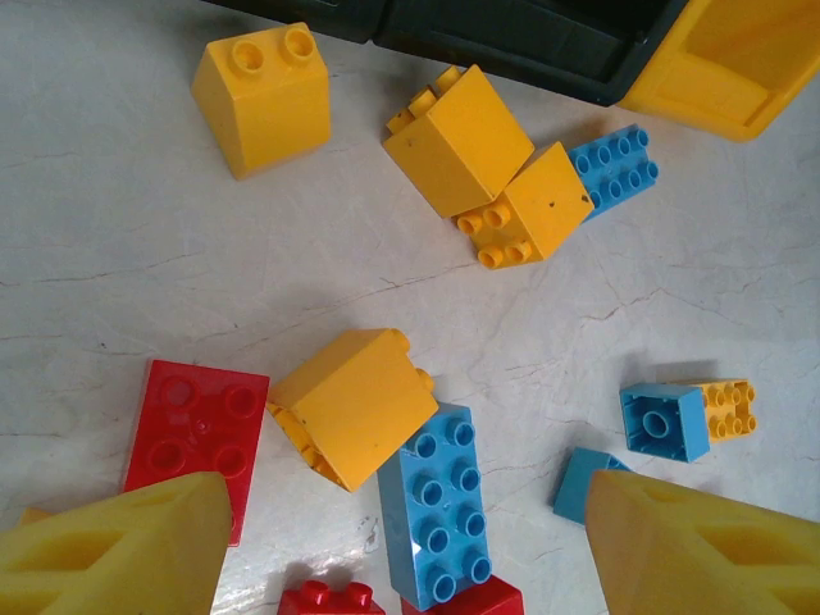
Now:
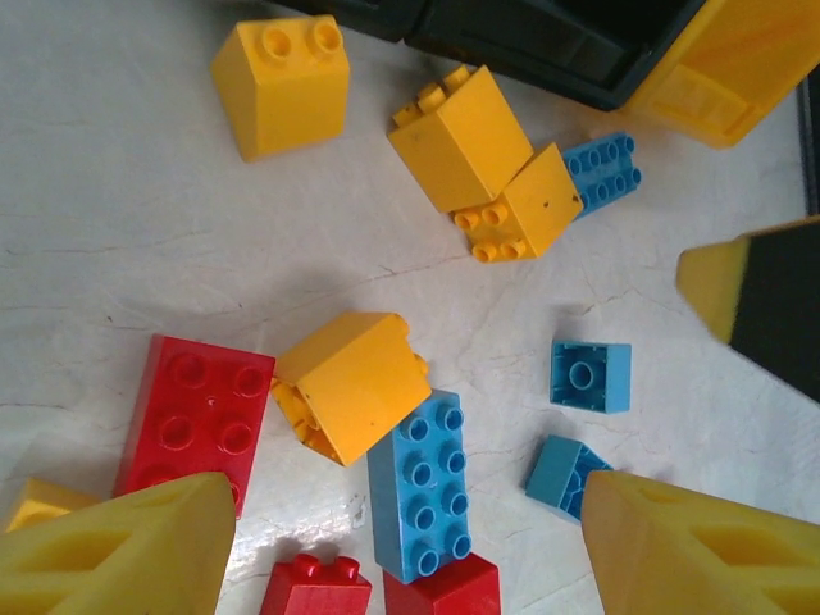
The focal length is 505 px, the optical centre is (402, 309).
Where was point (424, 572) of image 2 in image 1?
[440, 598]
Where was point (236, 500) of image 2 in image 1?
[233, 522]
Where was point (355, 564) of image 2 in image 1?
[368, 590]
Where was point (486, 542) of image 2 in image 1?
[513, 564]
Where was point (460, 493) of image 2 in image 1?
[476, 513]
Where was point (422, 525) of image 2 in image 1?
[435, 548]
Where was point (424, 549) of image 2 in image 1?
[439, 573]
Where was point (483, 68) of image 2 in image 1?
[474, 68]
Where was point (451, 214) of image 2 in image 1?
[454, 219]
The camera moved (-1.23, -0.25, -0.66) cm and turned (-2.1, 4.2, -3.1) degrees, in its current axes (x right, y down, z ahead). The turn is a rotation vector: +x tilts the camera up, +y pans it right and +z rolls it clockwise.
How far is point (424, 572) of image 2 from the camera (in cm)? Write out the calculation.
In image 1: (440, 598)
Lens distortion: small
Corrected for the turn = (440, 598) rotated by (2.1, -4.2, 3.1) degrees = (388, 574)
Disparity in x = 388 - 424 = -36 px
Pixels from centre = 388 - 402 = -14 px
Depth = (focal length * move right - pixels from centre * move ahead) / disparity = (505 * (-1.23) - (-14) * (-0.66)) / (-36) = (-621.15 - 9.24) / (-36) = -630.39 / (-36) = 17.5 cm
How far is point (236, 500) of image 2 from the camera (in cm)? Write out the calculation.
In image 1: (233, 522)
Lens distortion: small
Corrected for the turn = (233, 522) rotated by (2.1, -4.2, 3.1) degrees = (182, 496)
Disparity in x = 182 - 236 = -54 px
Pixels from centre = 182 - 402 = -220 px
Depth = (focal length * move right - pixels from centre * move ahead) / disparity = (505 * (-1.23) - (-220) * (-0.66)) / (-54) = (-621.15 - 145.2) / (-54) = -766.35 / (-54) = 14.2 cm
